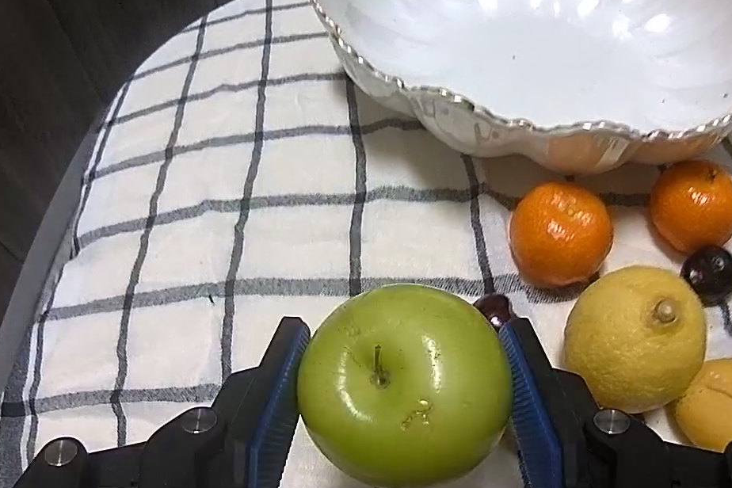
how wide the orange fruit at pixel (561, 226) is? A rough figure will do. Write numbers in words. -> Four centimetres
